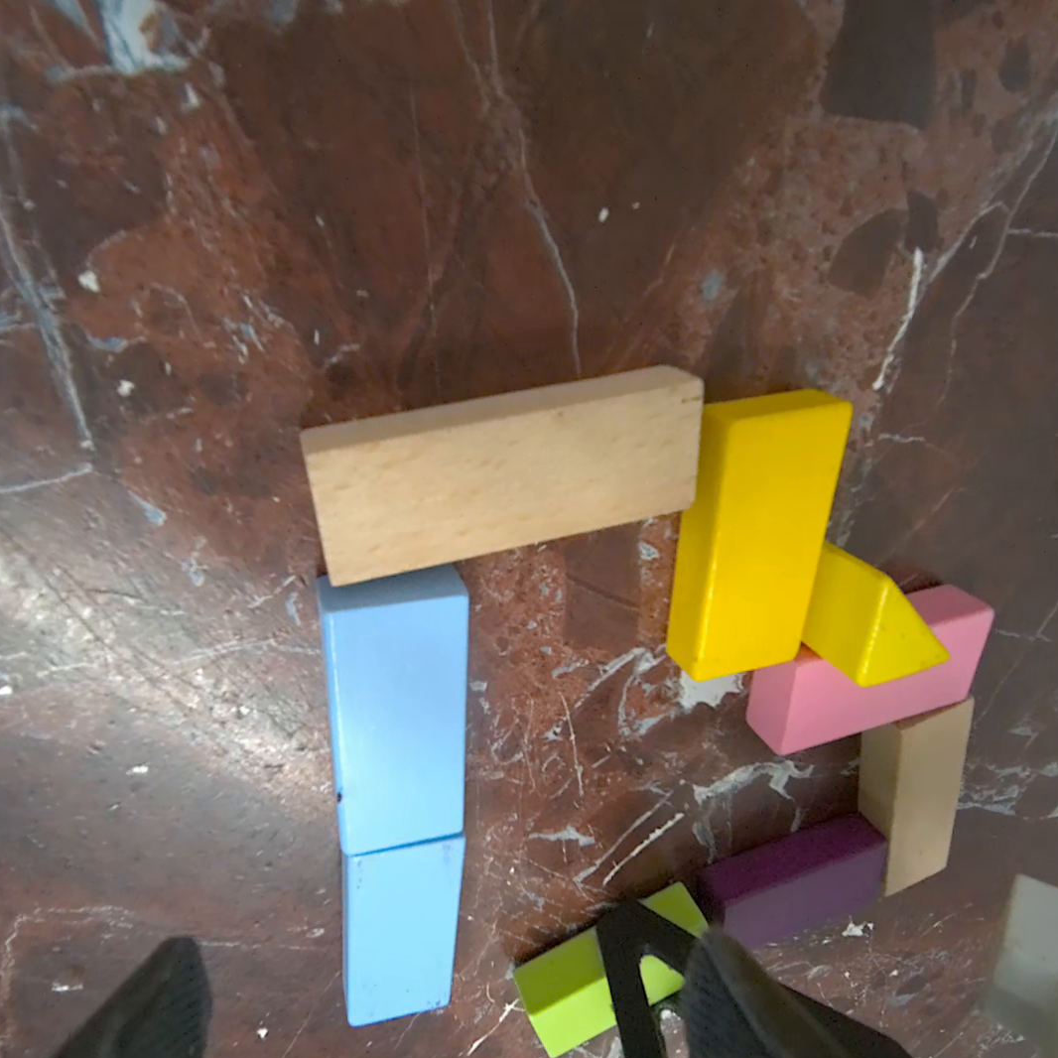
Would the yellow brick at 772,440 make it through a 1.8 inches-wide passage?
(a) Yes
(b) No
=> a
